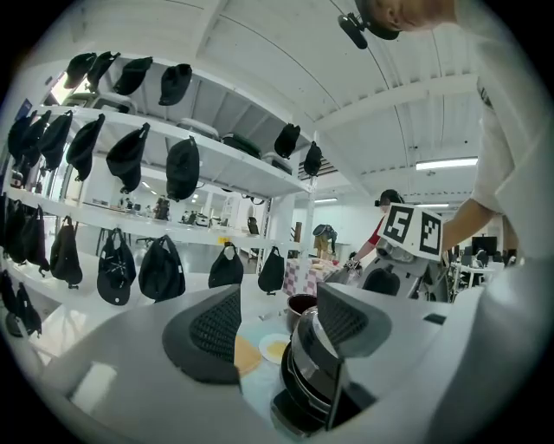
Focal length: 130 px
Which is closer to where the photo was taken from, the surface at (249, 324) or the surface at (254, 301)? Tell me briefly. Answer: The surface at (249, 324).
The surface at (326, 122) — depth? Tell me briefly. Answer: 167.8 cm.
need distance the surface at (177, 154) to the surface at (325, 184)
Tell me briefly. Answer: Roughly 416.5 cm in a straight line.
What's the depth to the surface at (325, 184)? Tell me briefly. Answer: Close to 400.0 cm.
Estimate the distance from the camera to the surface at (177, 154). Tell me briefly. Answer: About 39.0 cm from the camera.
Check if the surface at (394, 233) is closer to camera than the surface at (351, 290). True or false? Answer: False
